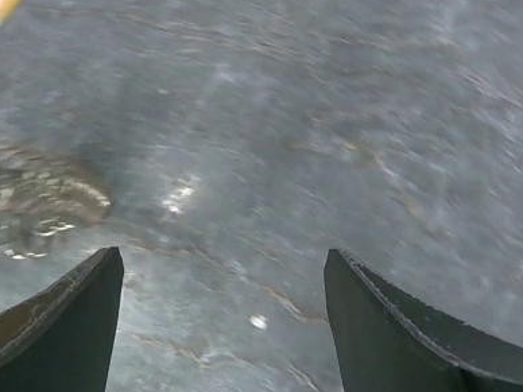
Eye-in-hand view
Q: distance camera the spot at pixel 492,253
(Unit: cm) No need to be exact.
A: 26
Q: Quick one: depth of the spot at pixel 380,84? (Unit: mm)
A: 281
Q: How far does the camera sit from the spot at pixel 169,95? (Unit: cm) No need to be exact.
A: 29
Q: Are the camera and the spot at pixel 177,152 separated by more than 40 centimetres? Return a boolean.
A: false
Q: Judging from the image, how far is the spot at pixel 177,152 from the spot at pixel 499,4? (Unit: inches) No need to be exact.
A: 7
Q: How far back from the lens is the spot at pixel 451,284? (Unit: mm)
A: 263
